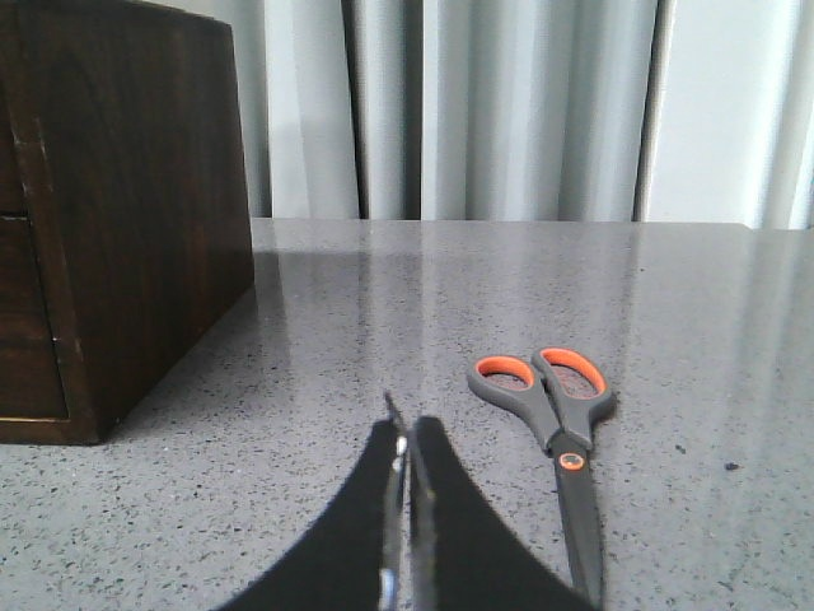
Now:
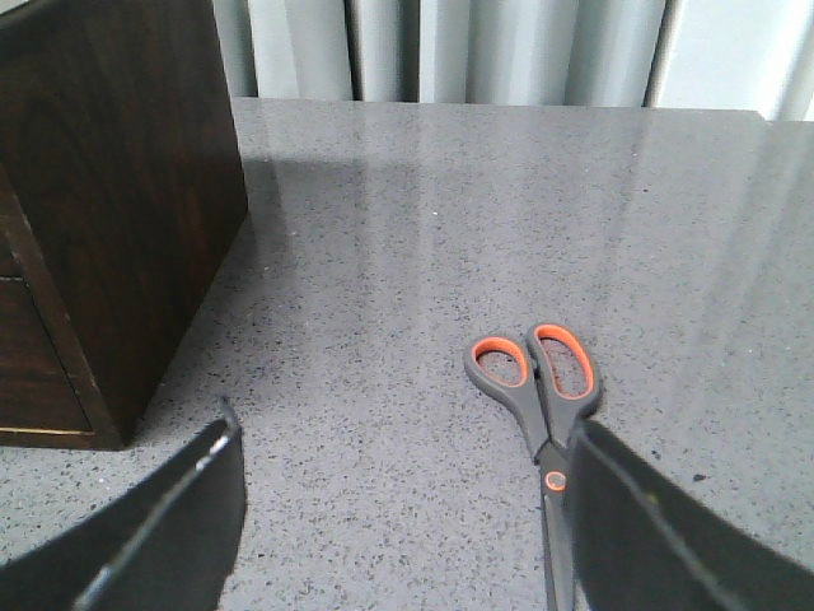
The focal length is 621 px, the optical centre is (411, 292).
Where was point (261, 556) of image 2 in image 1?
[237, 531]
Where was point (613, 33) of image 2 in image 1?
[597, 157]
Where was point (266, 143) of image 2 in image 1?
[275, 243]
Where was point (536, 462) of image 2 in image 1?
[548, 452]
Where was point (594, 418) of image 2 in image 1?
[609, 422]
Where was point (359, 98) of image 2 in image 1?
[365, 218]
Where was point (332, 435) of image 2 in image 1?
[325, 435]
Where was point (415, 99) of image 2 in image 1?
[417, 218]
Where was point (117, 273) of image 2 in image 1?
[120, 251]
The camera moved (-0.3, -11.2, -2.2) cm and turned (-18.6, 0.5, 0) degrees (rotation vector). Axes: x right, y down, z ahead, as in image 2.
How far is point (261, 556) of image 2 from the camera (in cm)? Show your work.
Same point in image 1: (237, 531)
Lens distortion: small
Corrected for the turn = (237, 531) rotated by (18.6, -0.5, 0) degrees = (243, 319)
Disparity in y = 319 − 556 = -237 px
Pixels from centre = 319 − 292 = 27 px
Depth = (focal length × move down − pixels from centre × move ahead) / disparity = (621 × (-11.2) − 27 × (-2.2)) / (-237) = (-6955.2 − (-59.4)) / (-237) = -6895.8 / (-237) = 29.1 cm
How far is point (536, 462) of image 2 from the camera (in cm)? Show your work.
Same point in image 1: (548, 452)
Lens distortion: small
Corrected for the turn = (548, 452) rotated by (18.6, -0.5, 0) degrees = (538, 247)
Disparity in y = 247 − 462 = -215 px
Pixels from centre = 247 − 292 = -45 px
Depth = (focal length × move down − pixels from centre × move ahead) / disparity = (621 × (-11.2) − (-45) × (-2.2)) / (-215) = (-6955.2 − 99) / (-215) = -7054.2 / (-215) = 32.8 cm
